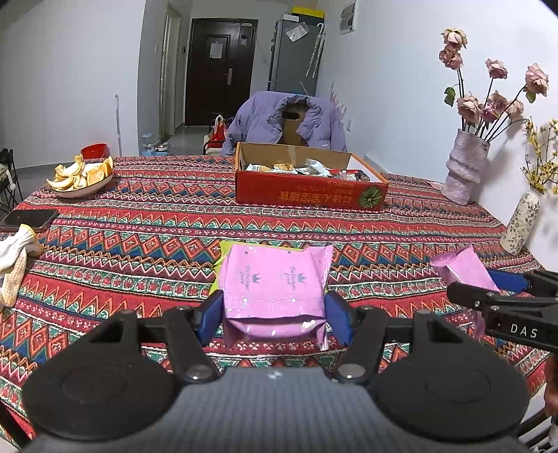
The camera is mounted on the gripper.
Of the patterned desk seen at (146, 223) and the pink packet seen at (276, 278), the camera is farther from the patterned desk.
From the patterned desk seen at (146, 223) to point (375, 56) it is 1814 mm.
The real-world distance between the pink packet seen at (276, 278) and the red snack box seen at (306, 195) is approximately 388 mm.
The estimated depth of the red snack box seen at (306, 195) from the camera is 521 mm.
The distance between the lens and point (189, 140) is 3591 mm.
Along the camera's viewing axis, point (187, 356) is 66 mm out.
